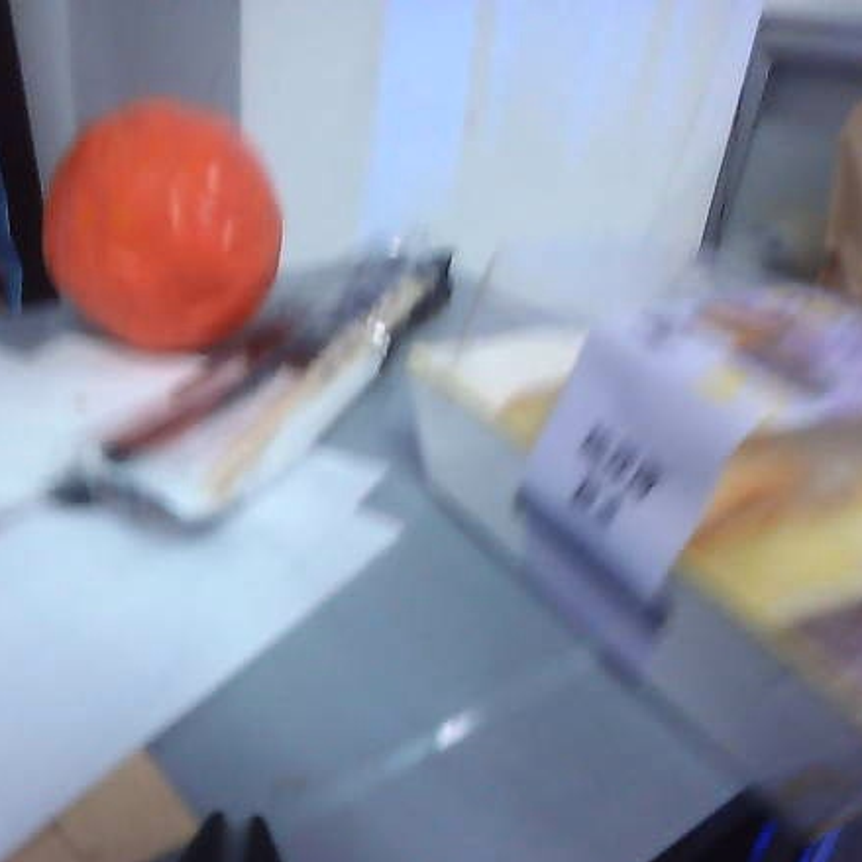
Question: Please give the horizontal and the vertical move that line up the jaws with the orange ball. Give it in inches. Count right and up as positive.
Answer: [-1.6, 0.8]

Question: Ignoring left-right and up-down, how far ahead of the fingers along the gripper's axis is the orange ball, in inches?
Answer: 8.0

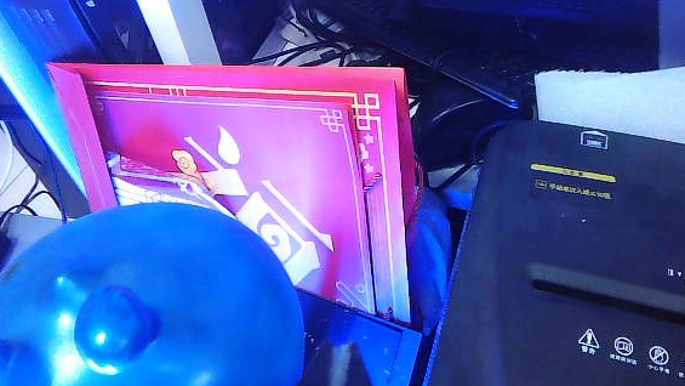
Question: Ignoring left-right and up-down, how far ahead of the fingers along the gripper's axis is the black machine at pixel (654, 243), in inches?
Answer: 9.5

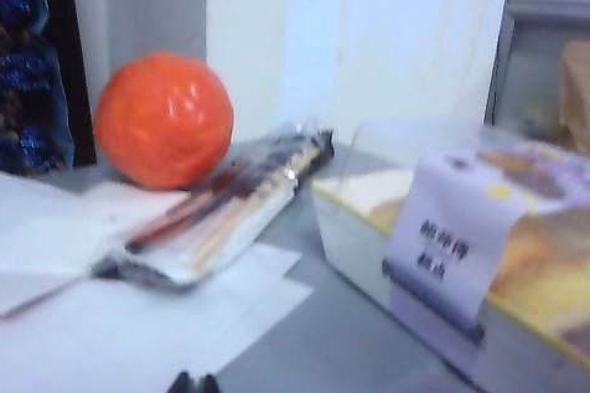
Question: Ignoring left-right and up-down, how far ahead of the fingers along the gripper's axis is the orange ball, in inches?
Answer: 7.7

